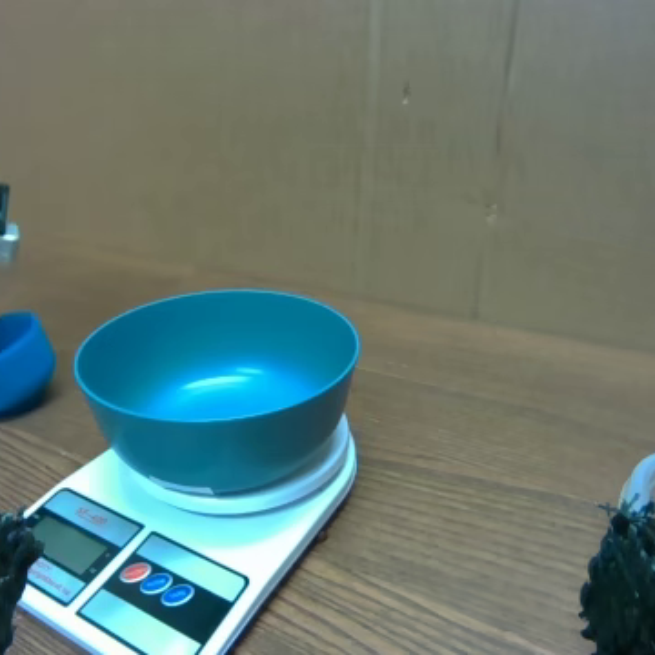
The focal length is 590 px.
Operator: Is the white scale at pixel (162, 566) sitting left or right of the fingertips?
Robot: Left.
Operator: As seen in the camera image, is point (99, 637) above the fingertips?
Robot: No.
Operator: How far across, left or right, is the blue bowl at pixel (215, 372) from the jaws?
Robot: 76 millimetres to the left.
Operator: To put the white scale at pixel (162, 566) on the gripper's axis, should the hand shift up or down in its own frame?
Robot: Down.
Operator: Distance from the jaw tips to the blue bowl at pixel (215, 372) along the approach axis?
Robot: 307 millimetres.
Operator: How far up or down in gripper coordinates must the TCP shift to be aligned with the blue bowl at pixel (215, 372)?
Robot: 140 millimetres down.
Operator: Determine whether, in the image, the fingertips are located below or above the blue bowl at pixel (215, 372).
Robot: Below.
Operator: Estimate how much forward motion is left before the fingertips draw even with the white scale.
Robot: 154 millimetres.
